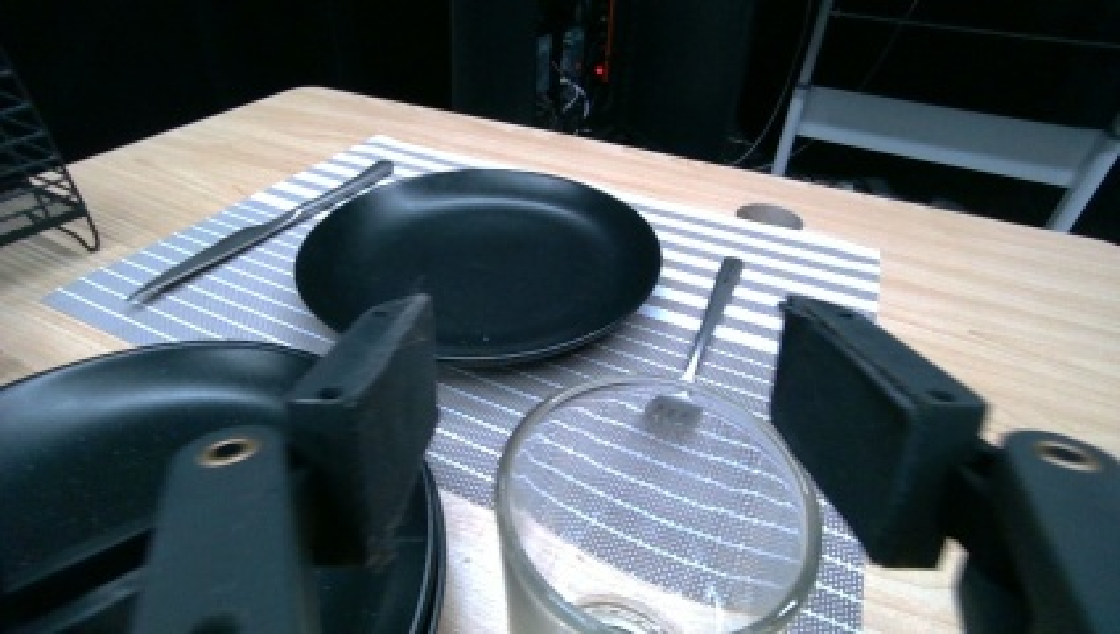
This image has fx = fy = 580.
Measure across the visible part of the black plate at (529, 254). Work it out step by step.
True span ~ 20.5 cm
Edge pixels: (297, 266), (659, 266)
Span in pixels = 659 - 297 = 362 px
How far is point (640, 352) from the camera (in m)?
0.309
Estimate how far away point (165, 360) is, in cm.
24.5
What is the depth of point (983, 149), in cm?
151.0
